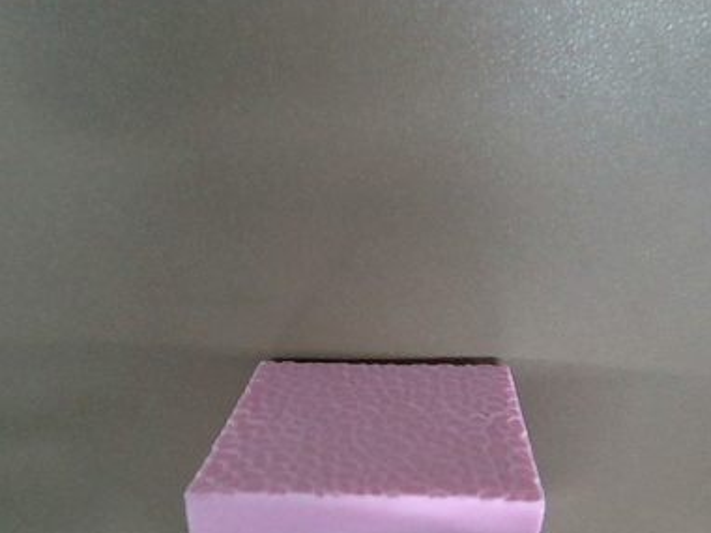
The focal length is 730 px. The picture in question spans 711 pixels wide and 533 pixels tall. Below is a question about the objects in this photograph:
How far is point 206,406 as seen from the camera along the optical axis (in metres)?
0.183

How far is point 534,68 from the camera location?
155 mm

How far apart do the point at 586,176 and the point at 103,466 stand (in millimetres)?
140

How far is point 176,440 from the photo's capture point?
0.186 m

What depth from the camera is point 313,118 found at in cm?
16.1

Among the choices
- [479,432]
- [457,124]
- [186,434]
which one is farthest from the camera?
[186,434]

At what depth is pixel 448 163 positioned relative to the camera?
16.2 centimetres

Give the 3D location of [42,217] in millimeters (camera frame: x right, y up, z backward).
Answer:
(-70, 11, -170)

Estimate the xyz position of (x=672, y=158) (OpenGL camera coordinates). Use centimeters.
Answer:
(7.2, 2.5, -15.9)

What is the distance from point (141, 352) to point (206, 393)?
1.8 centimetres

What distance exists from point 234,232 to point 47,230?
42 millimetres

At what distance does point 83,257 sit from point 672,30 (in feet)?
0.464

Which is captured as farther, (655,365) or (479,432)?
(655,365)

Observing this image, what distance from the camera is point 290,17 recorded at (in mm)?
155

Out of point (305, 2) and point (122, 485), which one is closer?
point (305, 2)

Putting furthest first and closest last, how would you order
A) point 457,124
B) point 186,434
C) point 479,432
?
point 186,434 > point 457,124 > point 479,432

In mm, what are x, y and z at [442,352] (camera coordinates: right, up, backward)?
(21, -21, -176)

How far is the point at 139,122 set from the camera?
0.535 ft

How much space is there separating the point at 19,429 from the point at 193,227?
0.071 metres

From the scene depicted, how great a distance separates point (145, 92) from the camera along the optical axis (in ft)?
0.528

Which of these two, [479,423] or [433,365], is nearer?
[479,423]

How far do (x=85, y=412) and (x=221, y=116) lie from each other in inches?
3.23

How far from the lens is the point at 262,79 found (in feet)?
0.522
